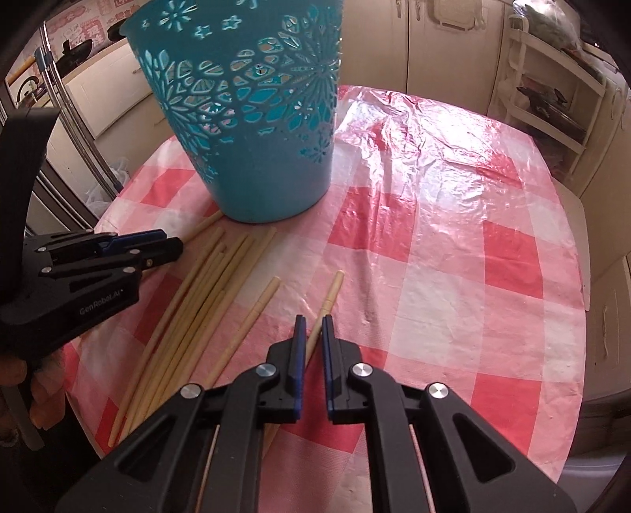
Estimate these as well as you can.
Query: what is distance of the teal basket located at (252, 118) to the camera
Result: 9.8 cm.
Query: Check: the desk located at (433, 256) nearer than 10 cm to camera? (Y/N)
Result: N.
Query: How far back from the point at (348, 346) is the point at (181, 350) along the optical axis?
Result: 3.1 cm.
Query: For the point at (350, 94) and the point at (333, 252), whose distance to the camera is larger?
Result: The point at (350, 94).
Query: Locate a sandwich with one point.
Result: The camera can't see the sandwich from here.
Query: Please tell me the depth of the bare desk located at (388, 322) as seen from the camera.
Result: This photo doesn't show any bare desk.
